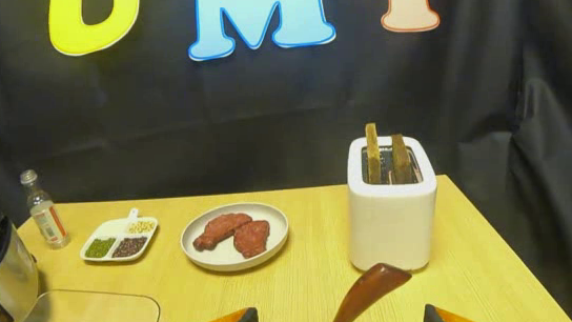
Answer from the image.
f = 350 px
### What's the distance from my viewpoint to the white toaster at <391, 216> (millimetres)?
431 mm

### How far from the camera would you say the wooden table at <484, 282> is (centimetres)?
39.8 cm

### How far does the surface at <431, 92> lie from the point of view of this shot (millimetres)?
848 mm

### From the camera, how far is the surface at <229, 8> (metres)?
0.755 m

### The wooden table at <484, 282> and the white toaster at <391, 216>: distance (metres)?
0.184 m

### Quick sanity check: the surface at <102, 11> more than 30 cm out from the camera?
Yes

